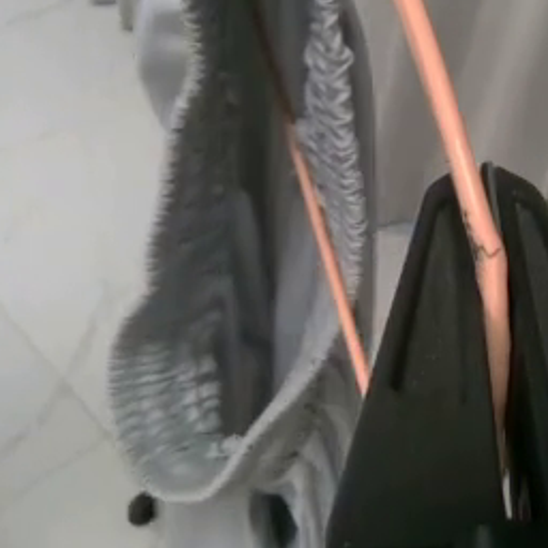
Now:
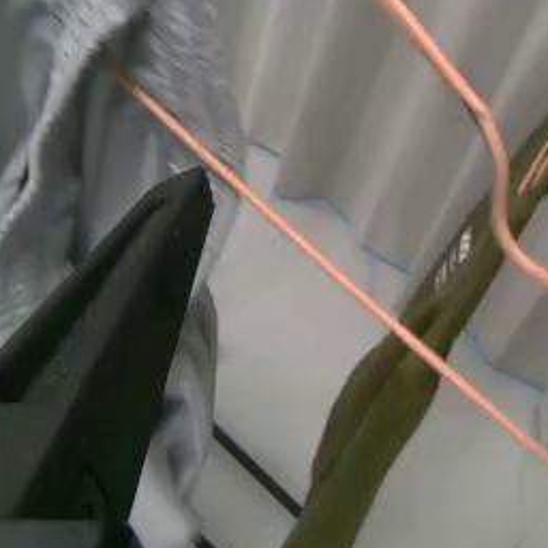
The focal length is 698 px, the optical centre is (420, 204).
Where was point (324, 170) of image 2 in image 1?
[408, 194]
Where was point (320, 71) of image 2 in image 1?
[395, 98]
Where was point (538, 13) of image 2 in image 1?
out of view
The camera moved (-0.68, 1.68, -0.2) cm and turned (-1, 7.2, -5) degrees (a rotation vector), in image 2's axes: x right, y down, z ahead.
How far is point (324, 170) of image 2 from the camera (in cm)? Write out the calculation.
In image 1: (408, 194)
Lens distortion: small
With the camera's turn undone = (408, 194) rotated by (1, -7.2, 5) degrees = (321, 177)
Shift in y = 177 - 170 = 7 px, too small to triangulate
Depth ≈ 166.8 cm
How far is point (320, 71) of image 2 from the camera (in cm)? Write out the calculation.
In image 1: (395, 98)
Lens distortion: small
With the camera's turn undone = (395, 98) rotated by (1, -7.2, 5) degrees = (316, 79)
Shift in y = 79 - 71 = 8 px, too small to triangulate
Depth ≈ 148.6 cm
